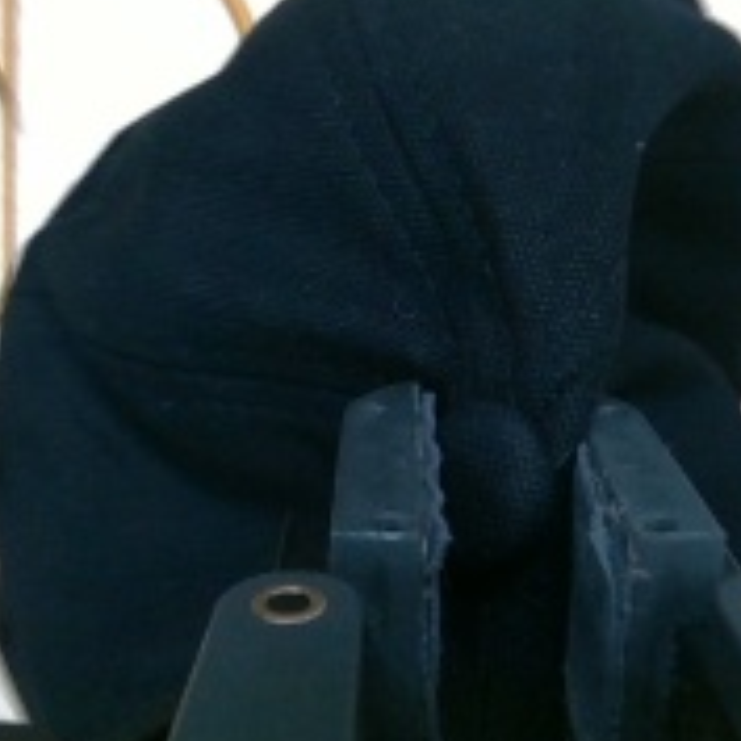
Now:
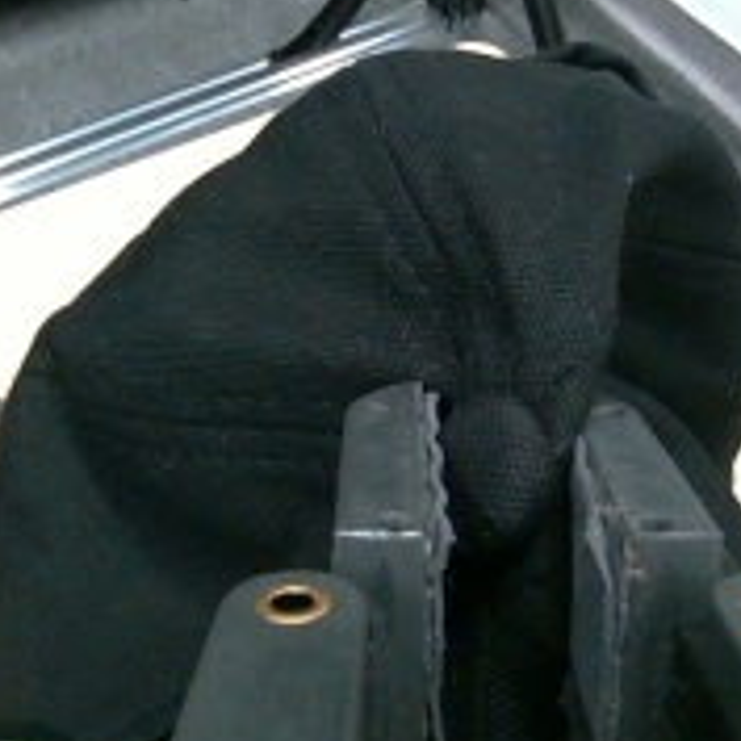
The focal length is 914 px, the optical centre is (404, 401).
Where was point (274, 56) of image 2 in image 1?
out of view
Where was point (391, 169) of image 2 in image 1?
moved
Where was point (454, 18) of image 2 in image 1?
out of view
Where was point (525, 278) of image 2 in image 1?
moved
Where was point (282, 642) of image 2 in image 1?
on the gripper
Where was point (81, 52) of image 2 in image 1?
out of view
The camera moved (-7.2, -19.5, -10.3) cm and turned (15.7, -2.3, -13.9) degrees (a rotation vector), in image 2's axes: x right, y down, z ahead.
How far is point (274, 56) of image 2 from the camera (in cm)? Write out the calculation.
Match in image 1: out of view, so can't triangulate
Depth: about 155.9 cm
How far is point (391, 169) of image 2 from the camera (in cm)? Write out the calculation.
Match in image 1: it moved, so can't triangulate
Depth: about 12.2 cm
